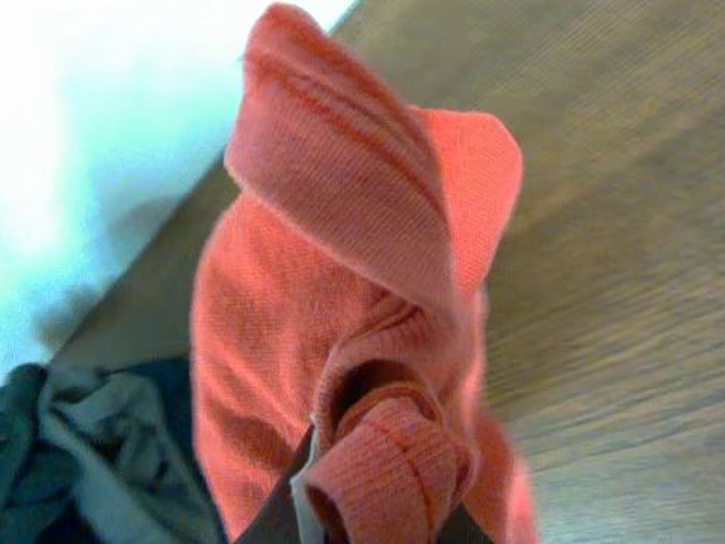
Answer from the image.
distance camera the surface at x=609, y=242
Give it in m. 0.192
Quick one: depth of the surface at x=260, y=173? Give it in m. 0.104
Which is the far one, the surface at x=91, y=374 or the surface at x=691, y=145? surface at x=91, y=374
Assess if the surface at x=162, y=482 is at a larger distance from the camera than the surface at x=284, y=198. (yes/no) Yes
